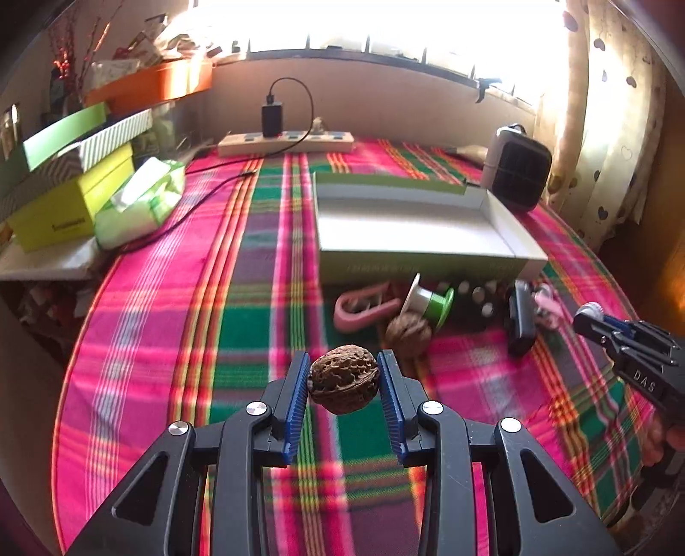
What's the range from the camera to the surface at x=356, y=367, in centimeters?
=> 10 cm
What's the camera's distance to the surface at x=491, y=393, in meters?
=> 0.16 m
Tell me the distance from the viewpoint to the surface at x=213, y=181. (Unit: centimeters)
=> 33 cm
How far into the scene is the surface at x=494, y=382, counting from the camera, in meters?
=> 0.16 m
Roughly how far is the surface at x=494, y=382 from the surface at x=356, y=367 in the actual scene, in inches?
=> 5 in
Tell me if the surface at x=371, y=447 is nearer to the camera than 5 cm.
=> No
